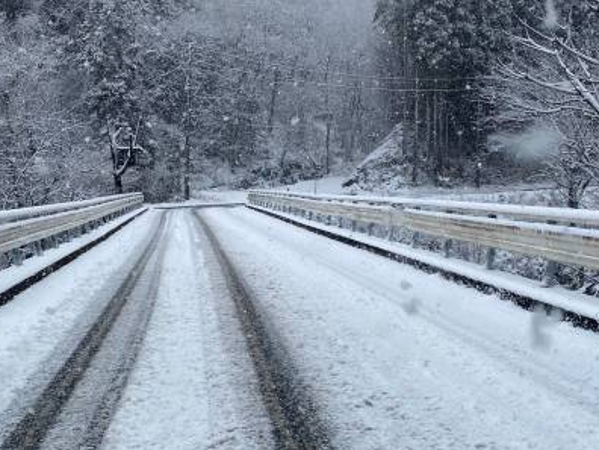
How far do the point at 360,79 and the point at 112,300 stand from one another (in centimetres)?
7560

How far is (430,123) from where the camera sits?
51491 mm

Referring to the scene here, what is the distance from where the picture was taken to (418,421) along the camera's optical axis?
3652 millimetres

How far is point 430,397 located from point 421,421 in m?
0.41

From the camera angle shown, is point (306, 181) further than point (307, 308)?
Yes

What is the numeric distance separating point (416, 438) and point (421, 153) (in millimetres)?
50451

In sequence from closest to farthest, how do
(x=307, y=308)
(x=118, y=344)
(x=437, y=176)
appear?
1. (x=118, y=344)
2. (x=307, y=308)
3. (x=437, y=176)

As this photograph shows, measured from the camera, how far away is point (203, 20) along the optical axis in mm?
75387

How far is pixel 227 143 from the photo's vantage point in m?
72.8

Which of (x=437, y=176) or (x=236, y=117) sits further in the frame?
(x=236, y=117)

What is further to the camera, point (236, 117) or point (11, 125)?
point (236, 117)

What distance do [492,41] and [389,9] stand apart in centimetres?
940

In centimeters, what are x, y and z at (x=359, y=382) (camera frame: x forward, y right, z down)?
(431, 37, 101)

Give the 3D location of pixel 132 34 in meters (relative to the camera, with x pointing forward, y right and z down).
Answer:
(53.41, -14.21, -16.17)

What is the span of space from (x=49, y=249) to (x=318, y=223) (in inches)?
323

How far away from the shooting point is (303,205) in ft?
70.6

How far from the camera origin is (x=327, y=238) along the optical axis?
1493 cm

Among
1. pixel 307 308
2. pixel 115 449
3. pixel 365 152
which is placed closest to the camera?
pixel 115 449

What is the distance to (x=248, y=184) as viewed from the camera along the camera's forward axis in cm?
6789

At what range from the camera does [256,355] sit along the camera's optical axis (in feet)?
16.0

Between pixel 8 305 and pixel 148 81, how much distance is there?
56.5 m

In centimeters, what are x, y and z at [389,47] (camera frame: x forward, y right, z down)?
(6082, 802, -1630)

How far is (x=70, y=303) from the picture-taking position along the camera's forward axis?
7020 millimetres
